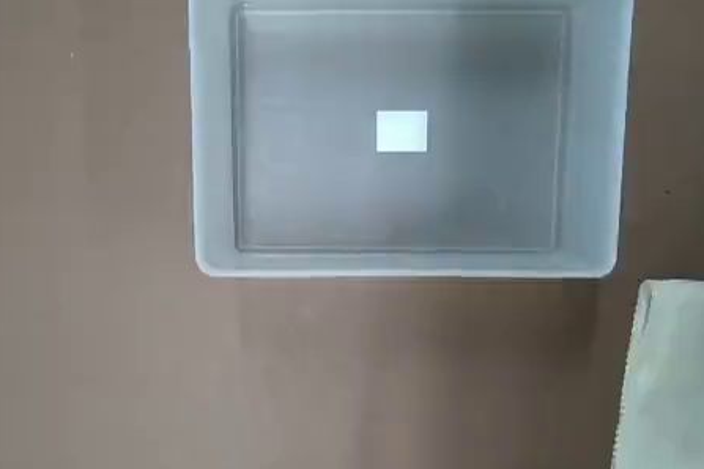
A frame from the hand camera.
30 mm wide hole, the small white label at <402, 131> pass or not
no
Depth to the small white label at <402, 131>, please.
21.8 in
